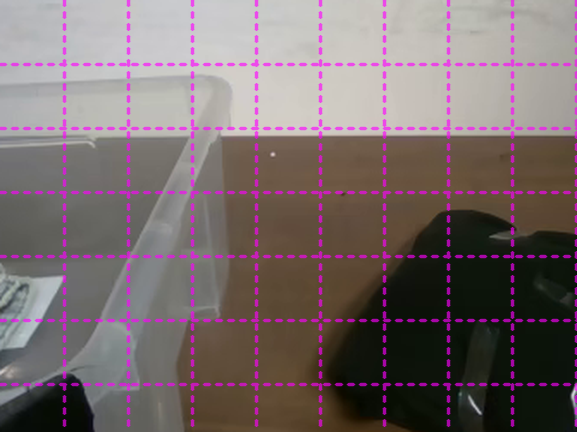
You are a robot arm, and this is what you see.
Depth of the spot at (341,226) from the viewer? 47.0 cm
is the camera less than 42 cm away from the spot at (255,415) Yes
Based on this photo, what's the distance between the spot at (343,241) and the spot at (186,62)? 29.3 cm
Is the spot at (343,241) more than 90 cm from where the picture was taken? No
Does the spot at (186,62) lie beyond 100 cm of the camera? No
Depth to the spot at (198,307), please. 38.4 cm
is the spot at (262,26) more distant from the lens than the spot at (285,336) Yes
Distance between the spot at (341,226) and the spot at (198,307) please 14.5 cm
